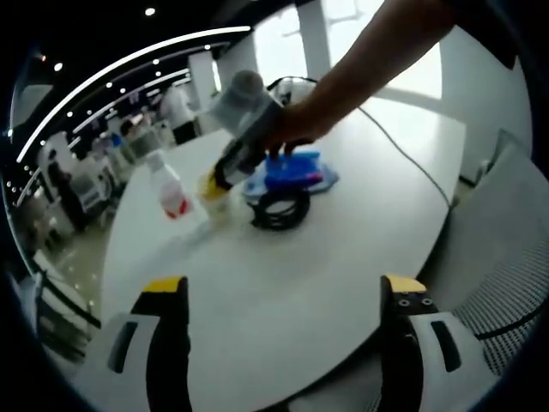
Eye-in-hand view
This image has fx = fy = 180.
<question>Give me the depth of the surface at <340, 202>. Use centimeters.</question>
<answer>34.5 centimeters</answer>
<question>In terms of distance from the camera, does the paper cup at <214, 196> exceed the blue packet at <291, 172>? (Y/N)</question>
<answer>N</answer>
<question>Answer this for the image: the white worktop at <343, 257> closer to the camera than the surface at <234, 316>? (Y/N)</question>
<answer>N</answer>
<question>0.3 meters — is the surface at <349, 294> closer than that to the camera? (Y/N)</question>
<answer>Y</answer>
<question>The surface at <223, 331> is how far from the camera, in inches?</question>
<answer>7.1 inches</answer>
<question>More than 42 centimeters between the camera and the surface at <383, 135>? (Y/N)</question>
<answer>Y</answer>
